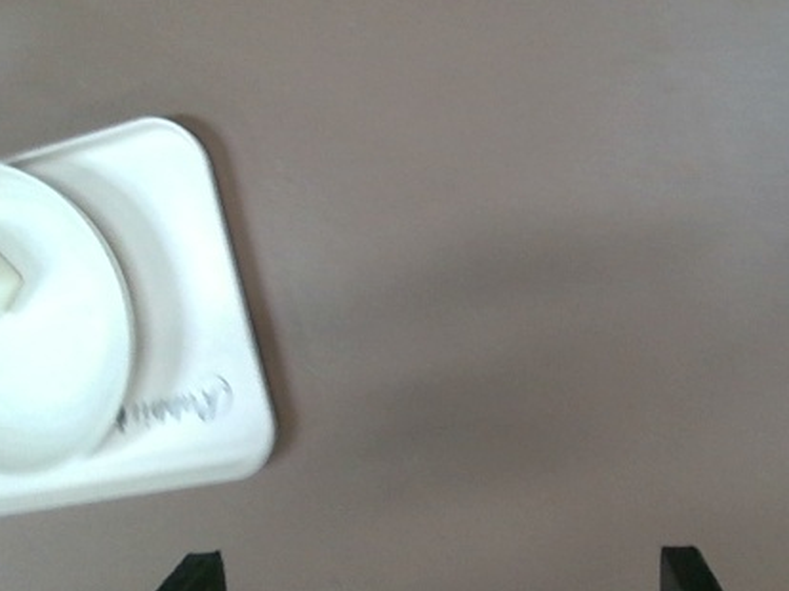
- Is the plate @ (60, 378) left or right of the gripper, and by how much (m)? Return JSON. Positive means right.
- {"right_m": -0.264}
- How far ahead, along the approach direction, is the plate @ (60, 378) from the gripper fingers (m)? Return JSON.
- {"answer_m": 0.307}
